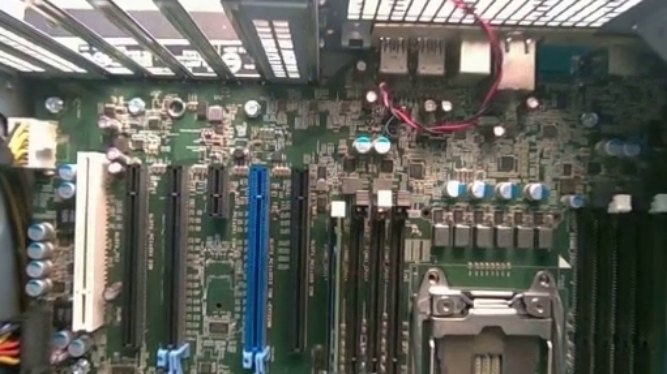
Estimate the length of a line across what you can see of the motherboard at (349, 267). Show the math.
Real span ≈ 27.5 cm
Endpoints: (28, 290), (578, 251)
Span in pixels = sqrt((578 - 28)^2 + (290 - 251)^2) = 551 px
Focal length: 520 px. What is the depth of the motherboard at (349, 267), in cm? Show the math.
Distance = focal length * real span / span in pixels = 520 * 27.5 / 551 = 26.0 cm
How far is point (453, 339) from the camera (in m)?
0.26
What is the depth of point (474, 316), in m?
0.25
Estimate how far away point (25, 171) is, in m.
0.25
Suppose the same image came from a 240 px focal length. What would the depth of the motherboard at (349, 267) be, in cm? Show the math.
Distance = focal length * real span / span in pixels = 240 * 27.5 / 551 = 12.0 cm
